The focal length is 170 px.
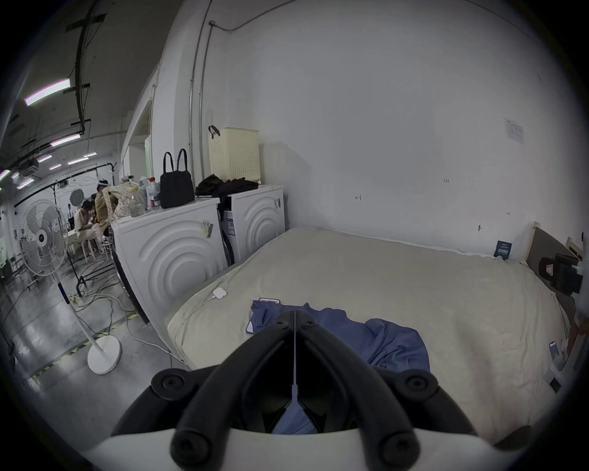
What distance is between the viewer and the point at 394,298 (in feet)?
1.831

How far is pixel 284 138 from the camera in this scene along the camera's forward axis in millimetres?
1375

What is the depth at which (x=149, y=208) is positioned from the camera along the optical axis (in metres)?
0.739

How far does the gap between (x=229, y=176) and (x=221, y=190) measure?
277 millimetres

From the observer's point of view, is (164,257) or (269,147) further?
(269,147)

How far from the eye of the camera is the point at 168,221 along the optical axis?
0.657 meters

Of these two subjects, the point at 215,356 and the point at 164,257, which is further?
the point at 164,257

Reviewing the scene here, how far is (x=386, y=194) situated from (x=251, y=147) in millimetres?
1125

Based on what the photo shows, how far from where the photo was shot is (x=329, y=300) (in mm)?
594

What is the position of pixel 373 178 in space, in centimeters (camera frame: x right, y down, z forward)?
(56.0, -40.9, 112.0)

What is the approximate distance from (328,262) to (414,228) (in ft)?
2.458

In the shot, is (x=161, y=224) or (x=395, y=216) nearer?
(x=161, y=224)

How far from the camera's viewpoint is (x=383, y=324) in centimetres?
43.5

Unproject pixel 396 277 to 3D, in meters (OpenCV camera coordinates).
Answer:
(0.454, 0.182, 0.678)

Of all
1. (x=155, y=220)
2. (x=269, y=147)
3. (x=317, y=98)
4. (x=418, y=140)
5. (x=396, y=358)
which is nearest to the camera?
(x=396, y=358)

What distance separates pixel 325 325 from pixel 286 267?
38.0 centimetres

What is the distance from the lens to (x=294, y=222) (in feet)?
5.262

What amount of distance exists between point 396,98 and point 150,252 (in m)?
1.693

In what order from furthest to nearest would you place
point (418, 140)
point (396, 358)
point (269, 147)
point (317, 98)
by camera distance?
1. point (269, 147)
2. point (317, 98)
3. point (418, 140)
4. point (396, 358)

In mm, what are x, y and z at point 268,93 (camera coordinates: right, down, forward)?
(-252, -1355, 1287)

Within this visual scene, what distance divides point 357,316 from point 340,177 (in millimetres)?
1031

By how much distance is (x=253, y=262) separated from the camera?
2.824ft

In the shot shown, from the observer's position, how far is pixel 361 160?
112.0 cm
